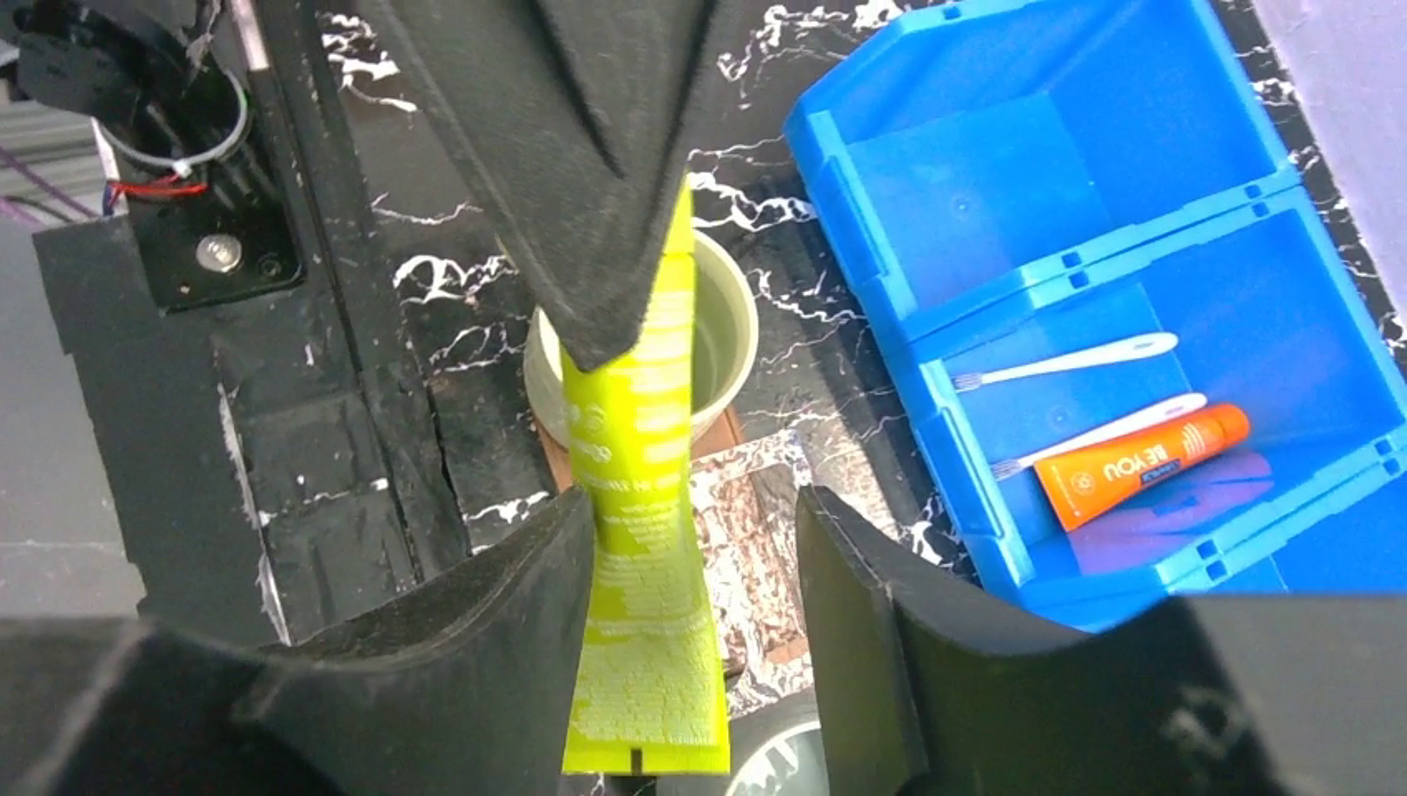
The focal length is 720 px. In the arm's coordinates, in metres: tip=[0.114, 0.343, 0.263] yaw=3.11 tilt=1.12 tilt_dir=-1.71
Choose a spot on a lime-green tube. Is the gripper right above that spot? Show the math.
Lime-green tube: at (647, 700)
Going straight down, the gripper lands at: (666, 490)
Offset right in the picture ~ 0.001 m
Offset up in the picture ~ -0.045 m
Picture right, in the arm's axes = (cos(yaw), sin(yaw)) = (cos(3.11), sin(3.11)) = (-1.000, 0.032)
Picture up, in the arm's axes = (-sin(yaw), cos(yaw)) = (-0.032, -1.000)
Move = offset right * picture right + offset up * picture up = 0.001 * (-1.000, 0.032) + (-0.045) * (-0.032, -1.000) = (0.000, 0.045) m
Goal = tip + move = (0.114, 0.343) + (0.000, 0.045) = (0.114, 0.388) m
Distance to move = sqrt(0.000**2 + 0.045**2) = 0.045 m
Lined up (within 0.02 m)? 0.045 >= 0.02, so no
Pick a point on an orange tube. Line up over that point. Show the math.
Orange tube: at (1097, 476)
Going straight down, the gripper lands at: (666, 490)
Offset right in the picture ~ 0.311 m
Offset up in the picture ~ 0.042 m
Picture right, in the arm's axes = (cos(yaw), sin(yaw)) = (cos(3.11), sin(3.11)) = (-1.000, 0.032)
Picture up, in the arm's axes = (-sin(yaw), cos(yaw)) = (-0.032, -1.000)
Move = offset right * picture right + offset up * picture up = 0.311 * (-1.000, 0.032) + 0.042 * (-0.032, -1.000) = (-0.312, -0.032) m
Goal = tip + move = (0.114, 0.343) + (-0.312, -0.032) = (-0.198, 0.311) m
Distance to move = sqrt((-0.312)**2 + (-0.032)**2) = 0.314 m
Lined up before moving (within 0.02 m)? 0.314 >= 0.02, so no
